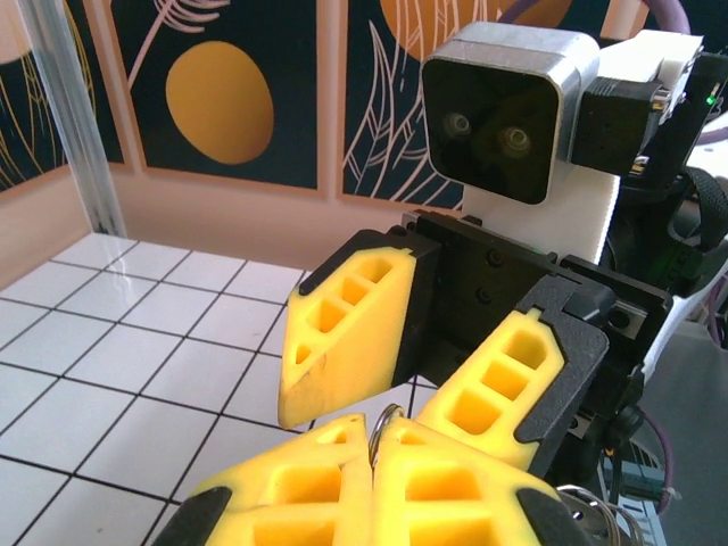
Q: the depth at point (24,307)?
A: 61.3 centimeters.
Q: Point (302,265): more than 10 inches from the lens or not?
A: Yes.
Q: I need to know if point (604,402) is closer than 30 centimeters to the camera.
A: Yes.
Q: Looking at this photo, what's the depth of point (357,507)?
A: 6.0 centimeters.
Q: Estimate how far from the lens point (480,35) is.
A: 12.0 centimeters.
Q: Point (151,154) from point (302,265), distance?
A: 31.5 centimeters.
